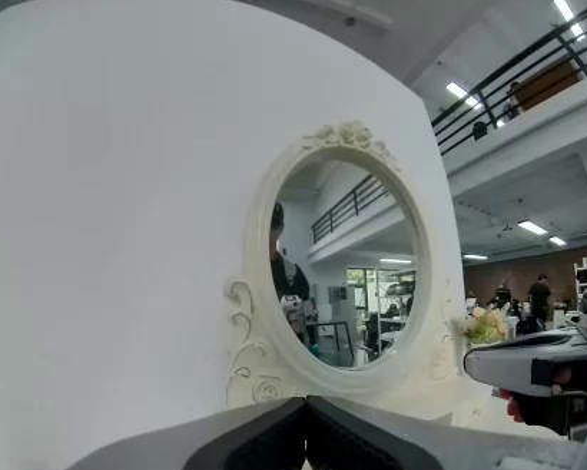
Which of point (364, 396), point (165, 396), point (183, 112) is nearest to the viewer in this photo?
point (165, 396)

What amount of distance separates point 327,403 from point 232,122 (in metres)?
0.596

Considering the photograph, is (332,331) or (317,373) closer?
(317,373)

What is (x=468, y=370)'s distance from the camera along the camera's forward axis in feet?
0.408

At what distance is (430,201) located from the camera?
0.675 metres

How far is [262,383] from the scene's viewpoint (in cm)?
35.2

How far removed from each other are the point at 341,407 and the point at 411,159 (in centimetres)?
81.4

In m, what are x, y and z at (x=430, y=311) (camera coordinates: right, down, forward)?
(0.379, 0.197, 0.504)

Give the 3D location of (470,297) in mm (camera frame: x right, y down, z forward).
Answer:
(4788, 1461, 4635)

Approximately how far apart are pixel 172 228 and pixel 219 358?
0.910ft

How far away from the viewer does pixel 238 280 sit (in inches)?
16.00

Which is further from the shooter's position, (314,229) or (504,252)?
(504,252)

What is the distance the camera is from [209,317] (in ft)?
1.257

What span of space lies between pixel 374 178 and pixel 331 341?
47.7 centimetres

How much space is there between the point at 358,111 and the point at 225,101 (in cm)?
41.1

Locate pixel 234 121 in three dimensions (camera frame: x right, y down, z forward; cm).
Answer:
(-14.7, -28.8, 52.8)

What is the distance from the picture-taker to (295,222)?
0.501 meters

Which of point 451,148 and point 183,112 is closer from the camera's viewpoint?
point 183,112

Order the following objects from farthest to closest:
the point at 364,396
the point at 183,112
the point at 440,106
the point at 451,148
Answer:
the point at 440,106 > the point at 451,148 > the point at 183,112 > the point at 364,396

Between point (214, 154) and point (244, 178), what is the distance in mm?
93

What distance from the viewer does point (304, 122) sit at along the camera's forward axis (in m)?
0.584

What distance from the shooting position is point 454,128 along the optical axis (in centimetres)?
285.0

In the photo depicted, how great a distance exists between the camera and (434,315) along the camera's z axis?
1.661 ft
